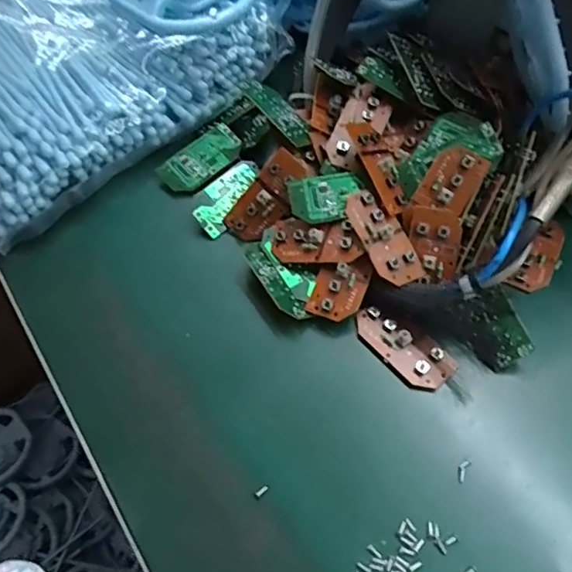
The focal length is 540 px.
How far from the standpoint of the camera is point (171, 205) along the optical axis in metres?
0.369

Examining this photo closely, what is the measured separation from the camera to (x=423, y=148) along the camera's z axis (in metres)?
0.335

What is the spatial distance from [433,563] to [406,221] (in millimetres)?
180

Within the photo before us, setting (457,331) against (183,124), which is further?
(183,124)

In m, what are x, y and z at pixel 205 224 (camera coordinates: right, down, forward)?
(-0.052, -0.040, 0.353)

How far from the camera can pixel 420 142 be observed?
1.115ft

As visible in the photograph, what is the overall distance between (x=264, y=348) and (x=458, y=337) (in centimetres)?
11.2

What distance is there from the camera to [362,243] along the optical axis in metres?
0.308

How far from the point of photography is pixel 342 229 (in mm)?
318

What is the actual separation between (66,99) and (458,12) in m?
0.294

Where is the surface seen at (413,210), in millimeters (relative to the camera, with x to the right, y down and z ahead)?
(75, -44, 313)

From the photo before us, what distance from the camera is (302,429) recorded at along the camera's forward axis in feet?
0.939

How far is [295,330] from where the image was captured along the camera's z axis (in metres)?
0.315

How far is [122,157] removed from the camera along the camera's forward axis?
1.260 ft

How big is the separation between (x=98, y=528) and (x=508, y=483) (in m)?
0.648

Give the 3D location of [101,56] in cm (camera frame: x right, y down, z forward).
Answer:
(-13.3, -16.6, 39.2)

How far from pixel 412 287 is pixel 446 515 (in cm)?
12.0

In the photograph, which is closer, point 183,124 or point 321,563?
point 321,563

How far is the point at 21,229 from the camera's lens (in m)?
0.347

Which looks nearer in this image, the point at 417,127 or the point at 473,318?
the point at 473,318

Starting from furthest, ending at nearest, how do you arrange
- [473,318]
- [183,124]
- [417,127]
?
[183,124], [417,127], [473,318]

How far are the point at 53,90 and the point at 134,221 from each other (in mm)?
113

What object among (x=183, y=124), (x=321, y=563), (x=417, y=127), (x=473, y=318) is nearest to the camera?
(x=321, y=563)
